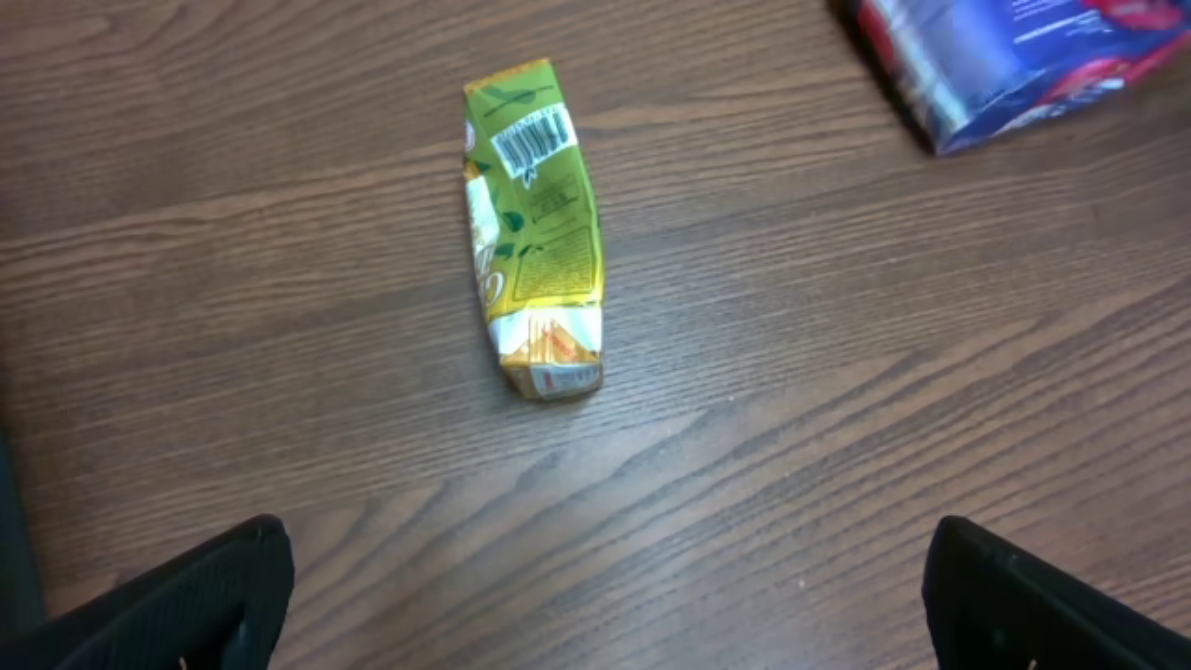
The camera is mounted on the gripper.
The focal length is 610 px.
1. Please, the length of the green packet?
13.5 centimeters
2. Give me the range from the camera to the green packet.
24.0 centimeters
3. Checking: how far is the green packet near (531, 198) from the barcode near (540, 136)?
2.5 centimeters
